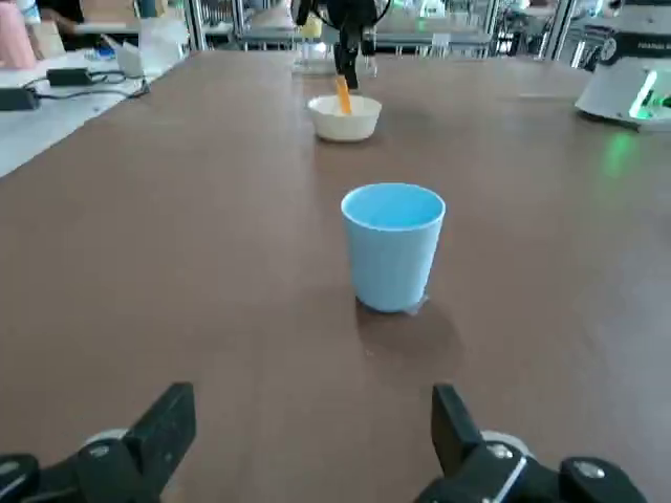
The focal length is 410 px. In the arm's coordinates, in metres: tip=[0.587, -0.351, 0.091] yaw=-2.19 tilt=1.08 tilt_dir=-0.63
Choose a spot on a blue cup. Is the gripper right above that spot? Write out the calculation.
Blue cup: pixel (392, 219)
Going straight down, the gripper lands at: (319, 500)
Error right in the image ≈ 0.051 m
Error up in the image ≈ 0.186 m
Image right, in the arm's axes = (cos(yaw), sin(yaw)) = (cos(-2.19), sin(-2.19)) = (-0.580, -0.814)
Image up, in the arm's axes = (-sin(yaw), cos(yaw)) = (0.814, -0.580)
Move = error right × image right + error up × image up = 0.051 × (-0.580, -0.814) + 0.186 × (0.814, -0.580) = (0.122, -0.149) m
Target = tip + move = (0.587, -0.351) + (0.122, -0.149) = (0.709, -0.500) m
Length of the move = √(0.122² + (-0.149)²) = 0.193 m
Lined up (within 0.02 m)? 0.193 ≥ 0.02, so no
